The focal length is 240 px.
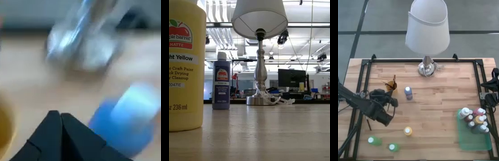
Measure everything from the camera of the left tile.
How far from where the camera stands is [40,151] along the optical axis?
68 mm

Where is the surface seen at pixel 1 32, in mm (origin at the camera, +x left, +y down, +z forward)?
(153, -94, 447)

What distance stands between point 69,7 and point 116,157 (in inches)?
101.38

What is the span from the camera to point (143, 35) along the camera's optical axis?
0.657 metres

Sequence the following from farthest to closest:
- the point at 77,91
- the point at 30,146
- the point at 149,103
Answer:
the point at 77,91 → the point at 149,103 → the point at 30,146

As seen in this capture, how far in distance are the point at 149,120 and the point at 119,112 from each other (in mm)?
21

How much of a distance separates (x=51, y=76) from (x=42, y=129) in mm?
337

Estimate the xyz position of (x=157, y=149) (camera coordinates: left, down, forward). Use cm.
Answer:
(-11.4, 10.5, 38.8)

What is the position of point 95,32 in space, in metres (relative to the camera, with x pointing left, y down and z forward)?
(-0.025, -0.085, 0.437)

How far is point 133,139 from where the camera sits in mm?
191

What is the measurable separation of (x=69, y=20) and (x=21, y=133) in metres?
0.283

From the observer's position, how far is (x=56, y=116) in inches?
3.99

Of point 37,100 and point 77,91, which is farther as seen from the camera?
point 77,91

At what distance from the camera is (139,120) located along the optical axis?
0.183m

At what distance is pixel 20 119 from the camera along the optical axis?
0.332 meters

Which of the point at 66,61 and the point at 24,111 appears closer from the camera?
the point at 24,111

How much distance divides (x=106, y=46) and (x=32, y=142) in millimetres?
431

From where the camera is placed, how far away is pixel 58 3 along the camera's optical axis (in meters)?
2.530

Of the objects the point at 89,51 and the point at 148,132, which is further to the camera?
the point at 89,51

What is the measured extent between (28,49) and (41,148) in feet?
1.311

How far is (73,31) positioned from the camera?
448 mm

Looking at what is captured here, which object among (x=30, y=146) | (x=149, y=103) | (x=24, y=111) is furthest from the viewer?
(x=24, y=111)

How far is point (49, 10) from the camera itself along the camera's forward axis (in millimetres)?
2351
